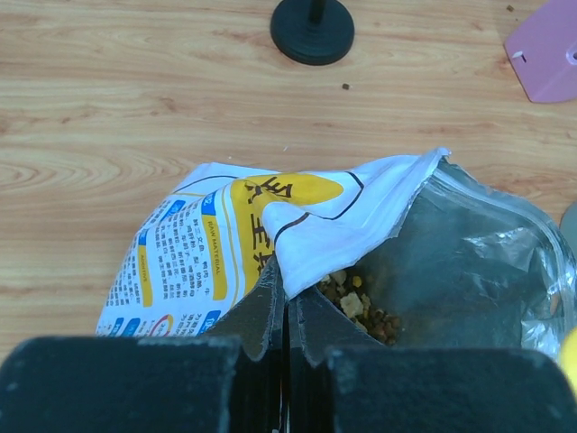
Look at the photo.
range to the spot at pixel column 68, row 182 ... 0.41 m
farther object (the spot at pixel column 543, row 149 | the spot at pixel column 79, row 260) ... the spot at pixel column 543, row 149
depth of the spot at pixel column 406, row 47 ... 0.52 m
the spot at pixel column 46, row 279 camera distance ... 0.38 m
